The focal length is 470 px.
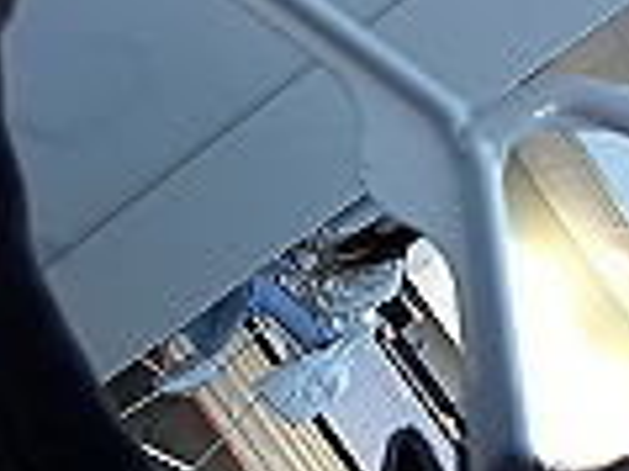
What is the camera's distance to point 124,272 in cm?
39.9

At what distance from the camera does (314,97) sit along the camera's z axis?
0.38 meters

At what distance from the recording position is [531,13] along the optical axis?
36.3 centimetres

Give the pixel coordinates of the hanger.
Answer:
(478,187)

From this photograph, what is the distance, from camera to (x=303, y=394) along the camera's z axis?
217.4cm

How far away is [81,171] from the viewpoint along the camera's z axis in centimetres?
37.9

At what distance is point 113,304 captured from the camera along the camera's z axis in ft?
1.33

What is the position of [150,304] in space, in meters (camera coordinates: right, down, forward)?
(-0.138, 0.059, 0.410)

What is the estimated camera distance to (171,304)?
16.42 inches

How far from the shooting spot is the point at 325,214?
1.303ft
